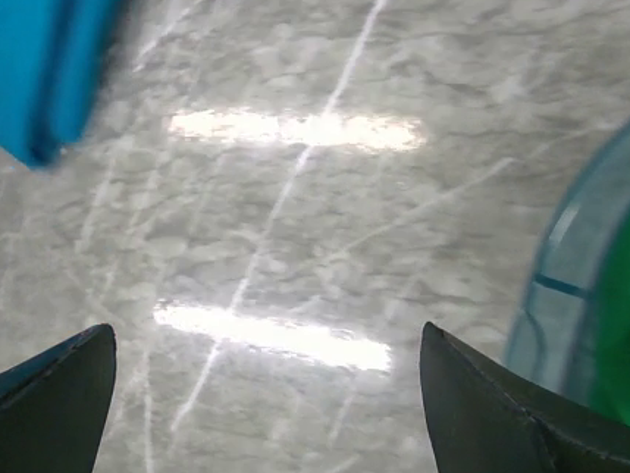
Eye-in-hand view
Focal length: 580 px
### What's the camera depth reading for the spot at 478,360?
Its depth is about 116 millimeters.

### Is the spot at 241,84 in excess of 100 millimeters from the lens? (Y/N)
Y

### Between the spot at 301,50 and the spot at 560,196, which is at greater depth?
The spot at 301,50 is deeper.

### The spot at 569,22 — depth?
About 239 millimeters from the camera.

